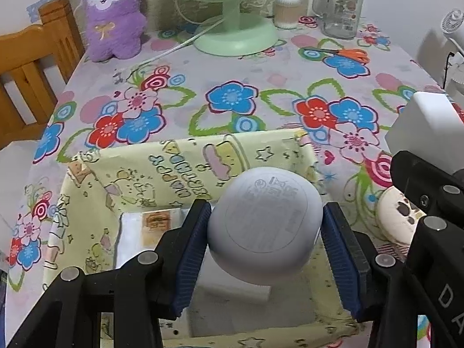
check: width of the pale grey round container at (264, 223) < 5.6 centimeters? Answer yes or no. Yes
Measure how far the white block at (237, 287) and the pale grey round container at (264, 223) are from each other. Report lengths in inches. About 4.5 inches
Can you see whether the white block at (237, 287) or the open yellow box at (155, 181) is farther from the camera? The open yellow box
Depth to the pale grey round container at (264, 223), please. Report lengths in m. About 0.102 meters
